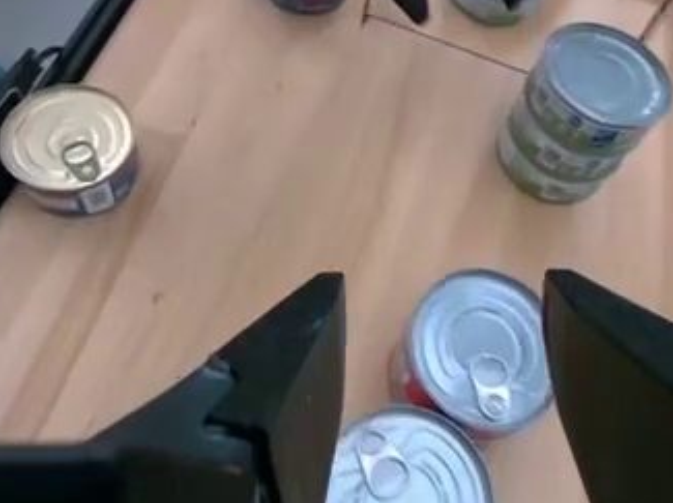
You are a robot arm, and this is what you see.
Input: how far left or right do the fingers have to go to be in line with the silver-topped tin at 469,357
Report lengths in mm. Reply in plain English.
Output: From here, 39 millimetres right.
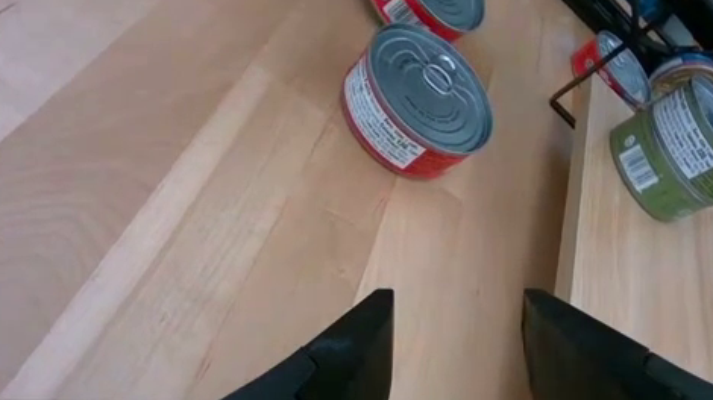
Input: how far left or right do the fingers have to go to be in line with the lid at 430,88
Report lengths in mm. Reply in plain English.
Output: From here, 4 millimetres left.
